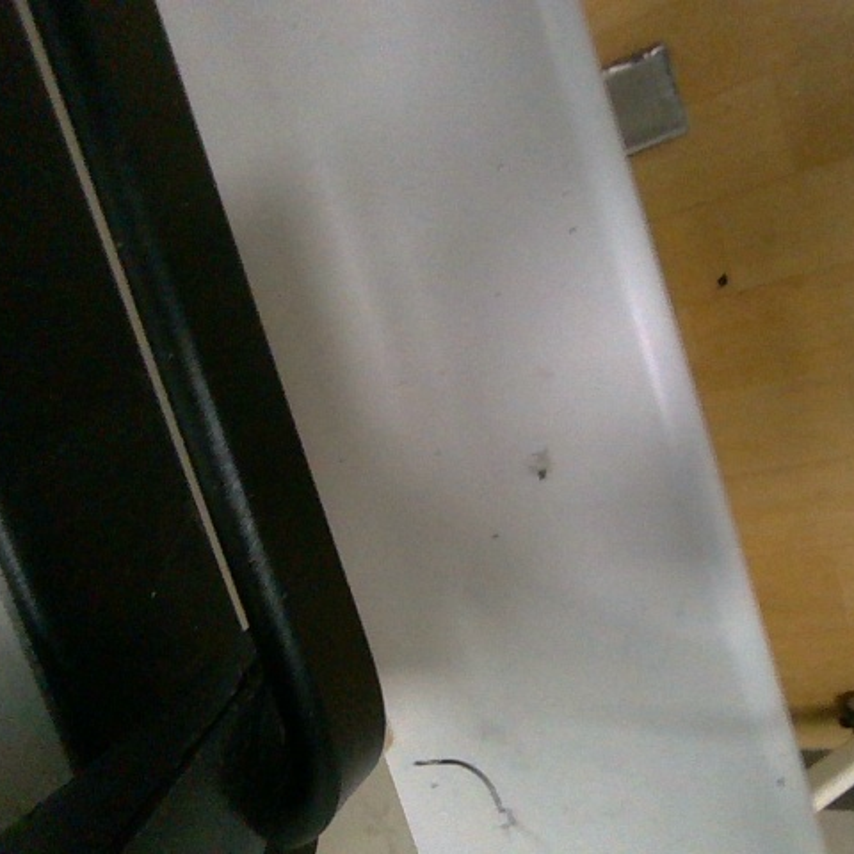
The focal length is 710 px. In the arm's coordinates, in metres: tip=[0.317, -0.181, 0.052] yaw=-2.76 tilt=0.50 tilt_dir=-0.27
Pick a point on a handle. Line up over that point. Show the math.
Handle: at (289, 714)
Where the gripper would land: (801, 313)
Error right in the picture ≈ -0.025 m
Error up in the picture ≈ -0.007 m
Picture right, in the arm's axes = (cos(yaw), sin(yaw)) = (cos(-2.76), sin(-2.76)) = (-0.928, -0.372)
Picture up, in the arm's axes = (-sin(yaw), cos(yaw)) = (0.372, -0.928)
Move = error right * picture right + error up * picture up = -0.025 * (-0.928, -0.372) + (-0.007) * (0.372, -0.928) = (0.021, 0.016) m
New position = tip + move = (0.317, -0.181) + (0.021, 0.016) = (0.338, -0.165) m
Distance to move = sqrt(0.021^2 + 0.016^2) = 0.026 m
Lined up already (within 0.02 m)? 0.026 >= 0.02, so no
